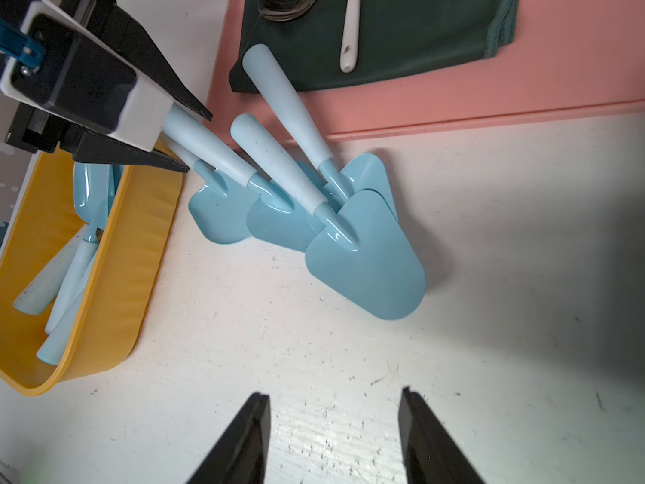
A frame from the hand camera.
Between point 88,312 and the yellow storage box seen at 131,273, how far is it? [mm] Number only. 43
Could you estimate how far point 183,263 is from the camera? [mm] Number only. 296
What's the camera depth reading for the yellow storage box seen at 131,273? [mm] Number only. 274
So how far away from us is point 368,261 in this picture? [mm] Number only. 204
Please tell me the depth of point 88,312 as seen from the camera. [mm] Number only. 243
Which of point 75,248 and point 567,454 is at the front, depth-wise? point 567,454
